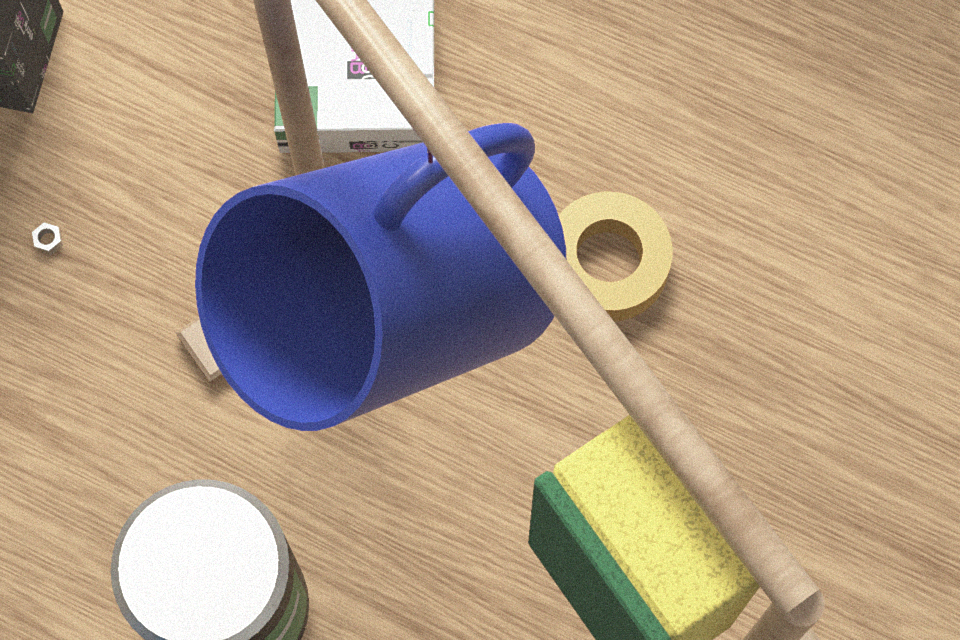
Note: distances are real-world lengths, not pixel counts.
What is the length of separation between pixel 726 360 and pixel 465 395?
12.7cm

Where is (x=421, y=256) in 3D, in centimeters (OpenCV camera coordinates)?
(-1.9, -2.1, 66.7)

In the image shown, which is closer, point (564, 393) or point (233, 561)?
point (233, 561)

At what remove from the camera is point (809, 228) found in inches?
39.73

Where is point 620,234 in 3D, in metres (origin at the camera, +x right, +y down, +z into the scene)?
(0.069, -0.042, 1.007)

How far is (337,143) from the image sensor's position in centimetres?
101.0

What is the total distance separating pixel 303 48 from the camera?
3.301ft

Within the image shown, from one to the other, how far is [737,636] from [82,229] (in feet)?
1.22

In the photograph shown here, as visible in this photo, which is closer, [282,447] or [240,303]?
[240,303]

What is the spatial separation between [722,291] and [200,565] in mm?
301

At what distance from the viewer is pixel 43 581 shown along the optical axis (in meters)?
0.96

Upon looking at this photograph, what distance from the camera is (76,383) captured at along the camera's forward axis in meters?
0.99

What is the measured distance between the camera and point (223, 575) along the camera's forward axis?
0.85 meters

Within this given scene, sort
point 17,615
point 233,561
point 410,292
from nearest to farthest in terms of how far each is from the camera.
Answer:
point 410,292, point 233,561, point 17,615

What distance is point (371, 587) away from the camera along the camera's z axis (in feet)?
3.14

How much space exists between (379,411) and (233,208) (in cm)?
31.4

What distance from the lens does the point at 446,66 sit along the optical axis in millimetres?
1036
